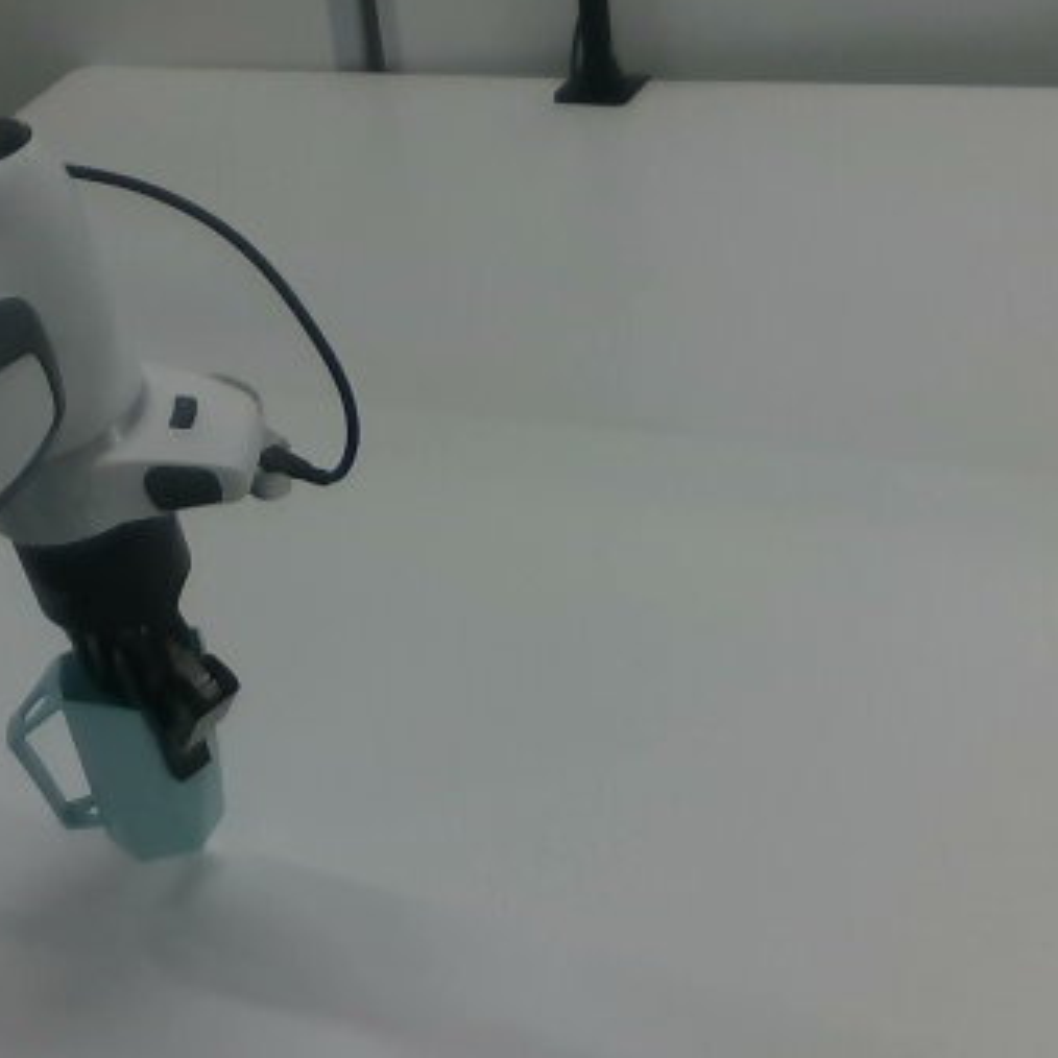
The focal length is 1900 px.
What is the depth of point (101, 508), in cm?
80.0
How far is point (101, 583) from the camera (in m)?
0.834
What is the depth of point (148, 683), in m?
0.907
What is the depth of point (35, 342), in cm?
73.2
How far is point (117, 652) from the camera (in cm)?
87.6
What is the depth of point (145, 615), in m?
0.852
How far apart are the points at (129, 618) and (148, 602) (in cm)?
1.1
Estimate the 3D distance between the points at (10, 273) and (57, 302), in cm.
2.7
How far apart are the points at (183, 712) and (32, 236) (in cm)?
24.8
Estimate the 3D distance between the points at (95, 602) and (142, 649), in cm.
4.2
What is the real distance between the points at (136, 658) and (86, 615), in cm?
4.7
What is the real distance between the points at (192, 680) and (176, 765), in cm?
9.5
